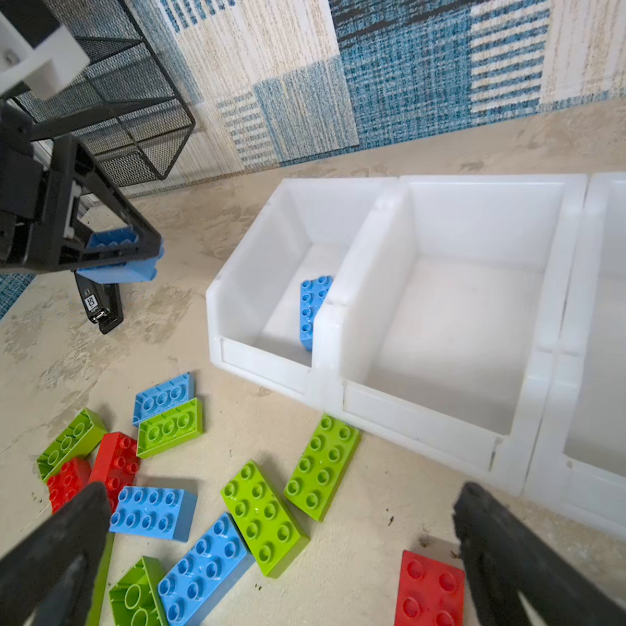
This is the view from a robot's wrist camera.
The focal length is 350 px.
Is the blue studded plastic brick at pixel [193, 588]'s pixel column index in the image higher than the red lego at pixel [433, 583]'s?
No
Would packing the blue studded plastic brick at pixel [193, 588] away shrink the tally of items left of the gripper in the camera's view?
Yes
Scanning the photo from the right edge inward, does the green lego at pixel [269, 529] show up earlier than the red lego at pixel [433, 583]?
No
